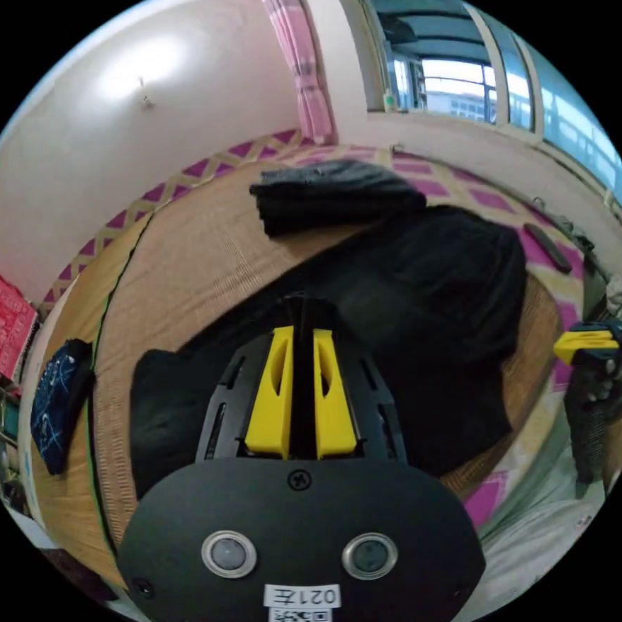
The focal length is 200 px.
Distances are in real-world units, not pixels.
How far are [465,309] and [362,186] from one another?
0.985ft

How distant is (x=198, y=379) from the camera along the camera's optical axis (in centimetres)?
22.4

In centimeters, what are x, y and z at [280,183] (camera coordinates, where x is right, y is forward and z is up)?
(-5.9, 35.7, 25.8)

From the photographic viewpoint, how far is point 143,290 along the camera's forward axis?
42.1 cm

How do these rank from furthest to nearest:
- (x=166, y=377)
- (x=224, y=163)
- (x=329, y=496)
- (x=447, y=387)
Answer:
(x=224, y=163) → (x=166, y=377) → (x=447, y=387) → (x=329, y=496)

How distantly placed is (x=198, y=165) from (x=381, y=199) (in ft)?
5.576

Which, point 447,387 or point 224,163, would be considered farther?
point 224,163

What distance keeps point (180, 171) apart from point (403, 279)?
1876 mm

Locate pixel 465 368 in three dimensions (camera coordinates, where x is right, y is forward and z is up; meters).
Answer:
(0.173, 0.177, -0.060)

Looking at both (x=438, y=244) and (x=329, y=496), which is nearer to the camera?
(x=329, y=496)

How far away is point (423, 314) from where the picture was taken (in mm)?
227

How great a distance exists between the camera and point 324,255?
0.335m

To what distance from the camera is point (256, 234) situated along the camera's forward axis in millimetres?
449

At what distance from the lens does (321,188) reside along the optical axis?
0.355 metres

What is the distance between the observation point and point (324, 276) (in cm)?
30.2

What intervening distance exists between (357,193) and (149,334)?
490 millimetres

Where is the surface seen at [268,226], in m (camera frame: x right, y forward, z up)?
(-0.094, 0.420, 0.189)

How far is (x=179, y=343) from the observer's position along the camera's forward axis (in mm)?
277

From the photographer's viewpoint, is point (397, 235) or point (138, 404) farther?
point (397, 235)

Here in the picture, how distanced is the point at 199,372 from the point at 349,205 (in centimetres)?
39.3

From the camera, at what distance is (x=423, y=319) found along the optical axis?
0.731 ft

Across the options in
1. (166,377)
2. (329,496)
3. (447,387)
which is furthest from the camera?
(166,377)

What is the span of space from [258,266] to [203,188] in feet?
4.218
